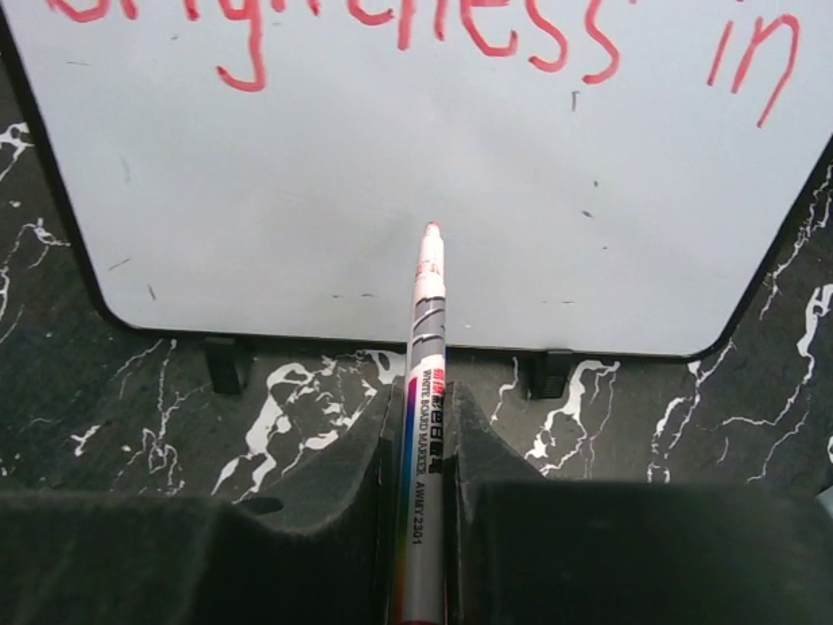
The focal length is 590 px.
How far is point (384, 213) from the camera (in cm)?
23.3
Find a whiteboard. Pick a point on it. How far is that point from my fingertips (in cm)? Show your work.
Where the fingertips would meet: pixel (424, 398), depth ~ 14.9 cm
Whiteboard: pixel (274, 128), depth ~ 20.9 cm
Ahead = object depth - fingertip depth = 20.9 - 14.9 = 6.0 cm
Right of the fingertips ~ -5.7 cm
Down from the fingertips ~ -9.0 cm
Distance = sqrt(ahead**2 + right**2 + down**2) = sqrt(6.0**2 + (-5.7)**2 + (-9.0)**2) = 12.2 cm
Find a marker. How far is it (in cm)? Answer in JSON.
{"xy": [419, 578], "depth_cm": 10.7}
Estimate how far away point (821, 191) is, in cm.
36.9
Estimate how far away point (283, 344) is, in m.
0.296
